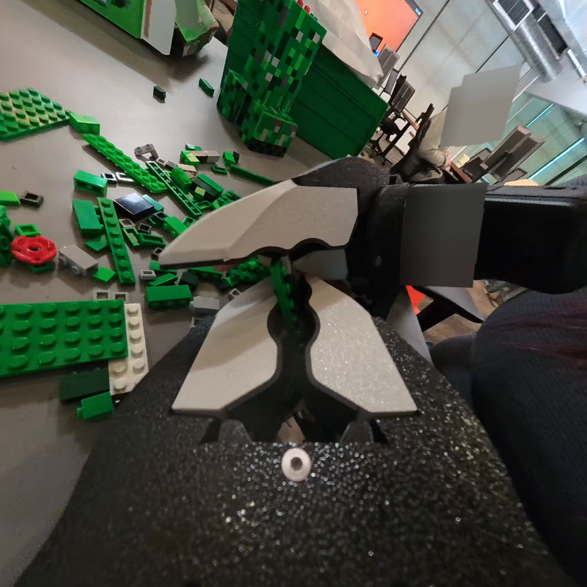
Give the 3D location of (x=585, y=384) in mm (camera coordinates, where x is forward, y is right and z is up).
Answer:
(178, 211, -66)

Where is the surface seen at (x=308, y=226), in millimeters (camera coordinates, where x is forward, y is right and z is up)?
(102, 6, 28)

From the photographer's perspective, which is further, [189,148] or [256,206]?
[189,148]

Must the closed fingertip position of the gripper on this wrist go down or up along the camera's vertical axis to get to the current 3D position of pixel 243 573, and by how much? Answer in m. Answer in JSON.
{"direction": "down", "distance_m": 0.052}

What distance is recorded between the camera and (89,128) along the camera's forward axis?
19.5 centimetres

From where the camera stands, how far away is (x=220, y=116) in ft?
1.149

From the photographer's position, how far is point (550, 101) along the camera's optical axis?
4545mm

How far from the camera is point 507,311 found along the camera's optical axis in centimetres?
26.0

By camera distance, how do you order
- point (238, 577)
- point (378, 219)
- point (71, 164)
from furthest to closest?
point (71, 164), point (378, 219), point (238, 577)

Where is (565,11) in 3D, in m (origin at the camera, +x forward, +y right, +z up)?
(3.349, 3.702, 3.839)

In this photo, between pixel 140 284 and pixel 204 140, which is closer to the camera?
pixel 140 284

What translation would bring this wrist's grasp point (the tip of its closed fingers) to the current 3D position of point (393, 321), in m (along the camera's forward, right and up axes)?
(0.142, 0.115, -0.042)

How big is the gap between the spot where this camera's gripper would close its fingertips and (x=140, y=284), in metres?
0.095

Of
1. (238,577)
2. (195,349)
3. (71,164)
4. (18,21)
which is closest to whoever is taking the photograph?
(238,577)

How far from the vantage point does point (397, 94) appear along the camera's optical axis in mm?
3506

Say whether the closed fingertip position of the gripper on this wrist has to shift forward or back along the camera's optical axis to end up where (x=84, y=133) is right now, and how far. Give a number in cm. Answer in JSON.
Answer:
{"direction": "forward", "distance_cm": 5.2}

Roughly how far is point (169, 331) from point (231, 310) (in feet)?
0.225

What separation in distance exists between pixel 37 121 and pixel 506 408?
0.431 m

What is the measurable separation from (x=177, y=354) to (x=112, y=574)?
4.8 cm

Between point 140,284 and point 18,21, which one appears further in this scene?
point 18,21

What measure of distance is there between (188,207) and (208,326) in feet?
0.498

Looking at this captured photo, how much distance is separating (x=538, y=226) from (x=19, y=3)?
481 millimetres

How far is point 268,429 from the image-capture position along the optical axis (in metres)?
0.128

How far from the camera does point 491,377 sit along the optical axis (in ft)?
0.785

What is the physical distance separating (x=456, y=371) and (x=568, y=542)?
151 mm

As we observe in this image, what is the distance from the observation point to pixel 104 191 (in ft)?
0.560

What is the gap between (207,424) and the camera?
6.0cm
